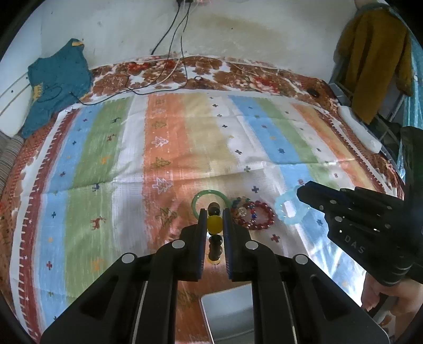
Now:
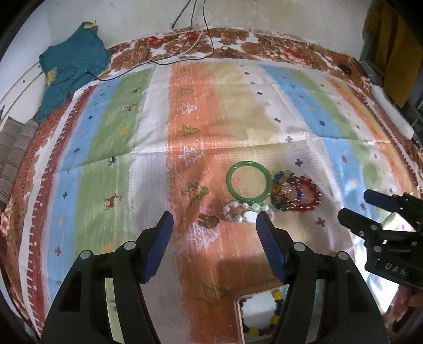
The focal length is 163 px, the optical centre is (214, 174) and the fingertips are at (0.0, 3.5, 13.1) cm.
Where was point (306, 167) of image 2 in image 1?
[262, 193]
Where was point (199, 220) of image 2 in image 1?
[170, 239]
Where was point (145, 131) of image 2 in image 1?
[124, 162]
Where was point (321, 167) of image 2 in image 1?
[276, 191]
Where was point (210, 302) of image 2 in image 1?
[182, 304]
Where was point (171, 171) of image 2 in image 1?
[146, 199]
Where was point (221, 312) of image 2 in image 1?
[193, 314]
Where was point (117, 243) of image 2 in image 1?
[104, 259]
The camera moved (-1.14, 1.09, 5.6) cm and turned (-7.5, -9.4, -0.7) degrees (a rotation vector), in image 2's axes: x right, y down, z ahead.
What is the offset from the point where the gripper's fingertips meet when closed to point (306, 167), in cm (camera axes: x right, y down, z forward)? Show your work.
Same point in image 1: (262, 193)
Lens distortion: too large to triangulate
Estimated depth ≈ 26.5 cm
Right of the camera ≈ 17.0 cm
Down from the camera ≈ -1.2 cm
From the fingertips = (right, down, depth) − fingertips = (17.0, -1.2, 26.5) − (0.0, 3.5, 13.1) = (17.0, -4.7, 13.4) cm
Between the fingers? no
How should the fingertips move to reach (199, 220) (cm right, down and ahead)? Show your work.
Same point in image 1: (170, 239)
Lens distortion: small
With the camera's turn undone = (170, 239) rotated by (7.5, 9.4, 0.7) degrees = (198, 213)
Shift in y = 213 − 220 = -7 px, too small to triangulate
Estimated depth ≈ 21.5 cm
Right of the camera ≈ -2.0 cm
Down from the camera ≈ 6.3 cm
From the fingertips = (right, down, depth) − fingertips = (-2.0, 6.3, 21.5) − (0.0, 3.5, 13.1) = (-2.0, 2.8, 8.4) cm
Between the fingers? no
